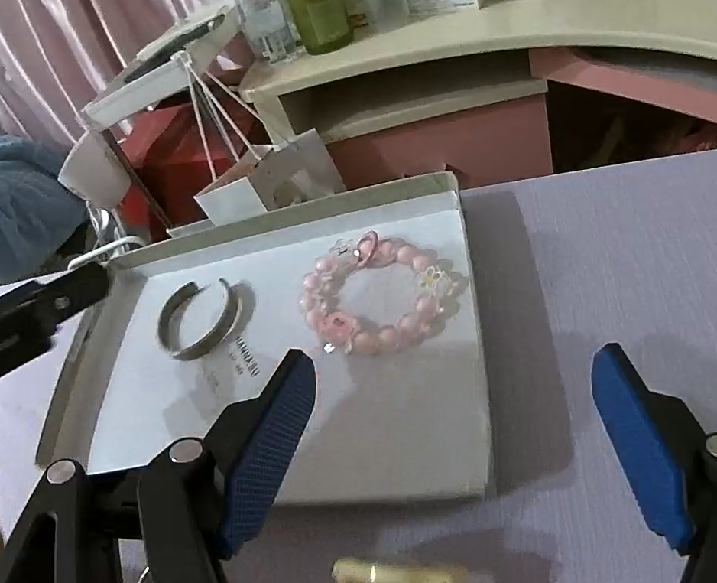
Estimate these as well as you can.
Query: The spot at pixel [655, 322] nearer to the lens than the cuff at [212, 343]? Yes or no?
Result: yes
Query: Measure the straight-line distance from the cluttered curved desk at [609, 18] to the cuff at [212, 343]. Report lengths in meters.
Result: about 0.531m
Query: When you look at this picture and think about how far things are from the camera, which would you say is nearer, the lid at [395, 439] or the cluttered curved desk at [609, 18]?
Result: the lid
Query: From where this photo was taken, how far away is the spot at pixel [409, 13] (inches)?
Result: about 22.3in
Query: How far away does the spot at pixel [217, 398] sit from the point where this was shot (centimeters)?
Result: about 26.8cm
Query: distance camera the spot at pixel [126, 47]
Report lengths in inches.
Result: about 33.2in
